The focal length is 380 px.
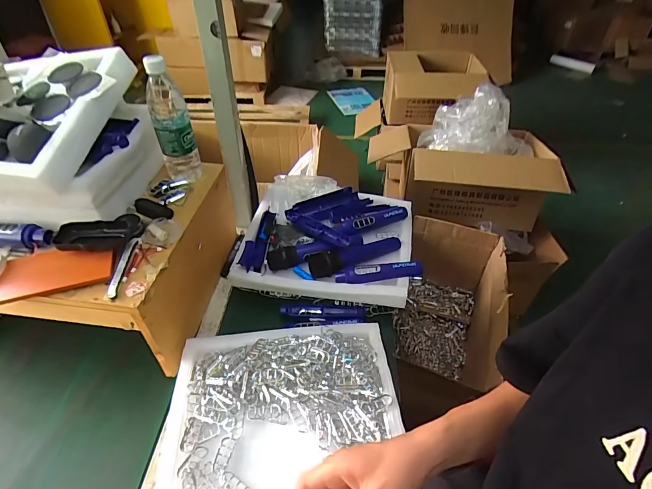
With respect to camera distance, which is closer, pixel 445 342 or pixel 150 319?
pixel 150 319

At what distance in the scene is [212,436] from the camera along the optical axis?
57.6 centimetres

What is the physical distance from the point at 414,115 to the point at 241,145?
162.7cm

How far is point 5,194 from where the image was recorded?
0.574 meters

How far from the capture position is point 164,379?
2.214 feet

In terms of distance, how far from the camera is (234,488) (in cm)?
52.5

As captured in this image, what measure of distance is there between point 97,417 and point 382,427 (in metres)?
0.469

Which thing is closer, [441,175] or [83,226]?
[83,226]

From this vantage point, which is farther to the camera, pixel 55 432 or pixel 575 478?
pixel 55 432

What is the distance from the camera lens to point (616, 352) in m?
0.255

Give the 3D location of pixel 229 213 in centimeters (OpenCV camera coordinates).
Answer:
(-22.4, -7.2, 88.5)

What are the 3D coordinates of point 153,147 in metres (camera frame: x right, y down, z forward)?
(-0.336, -0.189, 0.748)

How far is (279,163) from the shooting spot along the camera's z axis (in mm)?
1600

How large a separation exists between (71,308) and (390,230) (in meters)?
0.598

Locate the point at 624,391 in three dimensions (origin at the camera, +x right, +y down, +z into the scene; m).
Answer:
(0.198, 0.097, 0.249)

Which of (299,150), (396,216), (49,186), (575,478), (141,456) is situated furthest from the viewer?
(299,150)

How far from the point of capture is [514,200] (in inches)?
57.41

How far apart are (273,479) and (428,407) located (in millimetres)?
427

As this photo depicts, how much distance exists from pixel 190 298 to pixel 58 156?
0.303 metres

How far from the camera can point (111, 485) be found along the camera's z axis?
58.0 centimetres

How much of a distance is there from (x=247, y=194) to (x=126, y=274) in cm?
39.8

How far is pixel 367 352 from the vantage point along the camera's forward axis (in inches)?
26.41

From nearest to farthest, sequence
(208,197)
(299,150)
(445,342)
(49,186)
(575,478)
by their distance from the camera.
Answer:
1. (575,478)
2. (49,186)
3. (208,197)
4. (445,342)
5. (299,150)
